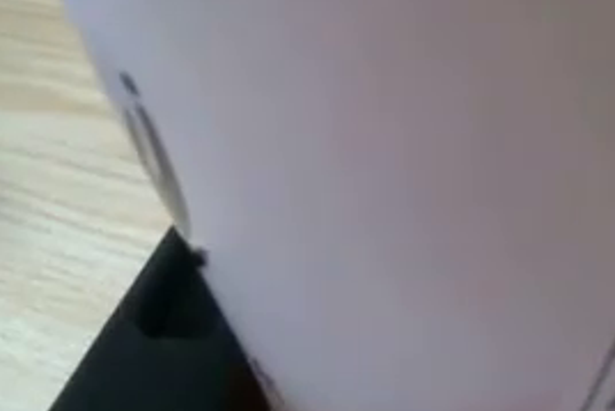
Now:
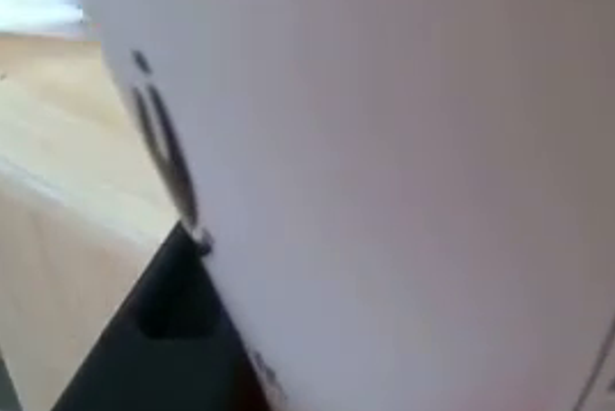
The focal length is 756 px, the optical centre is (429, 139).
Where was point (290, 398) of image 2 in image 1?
moved
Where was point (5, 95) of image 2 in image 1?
out of view
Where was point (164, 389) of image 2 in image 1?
on the gripper
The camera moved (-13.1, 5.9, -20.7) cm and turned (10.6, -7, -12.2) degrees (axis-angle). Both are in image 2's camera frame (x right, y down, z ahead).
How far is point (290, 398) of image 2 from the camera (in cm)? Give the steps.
Same point in image 1: it moved, so can't triangulate
Estimated depth ≈ 7.7 cm
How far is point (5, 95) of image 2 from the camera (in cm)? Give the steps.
Same point in image 1: out of view, so can't triangulate
Estimated depth ≈ 42.7 cm
